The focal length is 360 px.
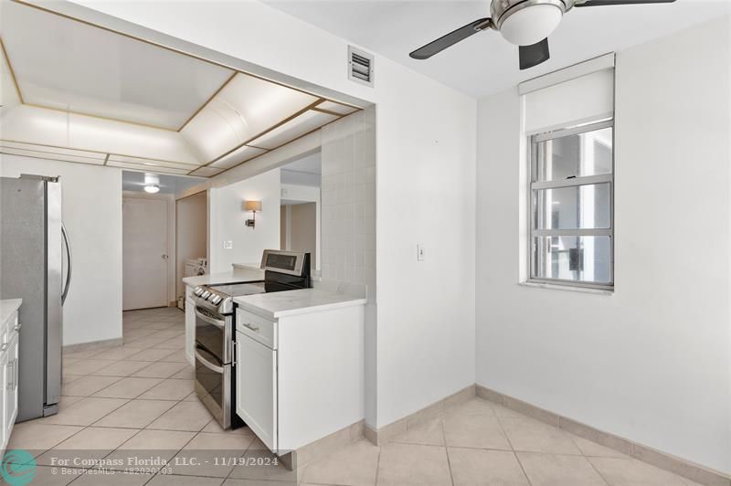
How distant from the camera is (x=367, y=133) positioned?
2.38 metres

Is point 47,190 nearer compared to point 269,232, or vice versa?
point 47,190

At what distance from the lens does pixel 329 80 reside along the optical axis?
204cm

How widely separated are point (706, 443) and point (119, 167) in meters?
5.72

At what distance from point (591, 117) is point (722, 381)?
5.53 feet

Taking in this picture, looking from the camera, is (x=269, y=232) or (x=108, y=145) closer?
(x=108, y=145)

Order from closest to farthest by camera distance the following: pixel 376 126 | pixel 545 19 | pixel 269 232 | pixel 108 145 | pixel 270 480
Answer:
pixel 545 19
pixel 270 480
pixel 376 126
pixel 108 145
pixel 269 232

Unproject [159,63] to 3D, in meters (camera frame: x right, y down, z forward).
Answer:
(-1.44, -1.26, 2.51)

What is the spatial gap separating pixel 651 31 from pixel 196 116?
364cm

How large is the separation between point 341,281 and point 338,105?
3.94 feet

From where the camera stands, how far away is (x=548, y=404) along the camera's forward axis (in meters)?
2.57

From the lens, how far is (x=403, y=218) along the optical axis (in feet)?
8.09

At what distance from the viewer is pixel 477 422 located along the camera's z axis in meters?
2.58

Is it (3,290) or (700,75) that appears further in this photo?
(3,290)

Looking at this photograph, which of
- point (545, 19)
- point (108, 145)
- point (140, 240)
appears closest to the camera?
point (545, 19)

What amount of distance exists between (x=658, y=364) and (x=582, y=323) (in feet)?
1.42

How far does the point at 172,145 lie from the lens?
406 centimetres

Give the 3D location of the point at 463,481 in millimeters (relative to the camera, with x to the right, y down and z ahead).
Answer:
(531, 1291, 1939)

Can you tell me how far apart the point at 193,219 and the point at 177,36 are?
238 inches

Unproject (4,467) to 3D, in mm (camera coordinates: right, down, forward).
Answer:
(-2035, 1263, 2021)

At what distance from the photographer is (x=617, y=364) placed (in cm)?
226

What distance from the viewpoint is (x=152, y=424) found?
2506mm

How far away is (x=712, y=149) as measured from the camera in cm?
191
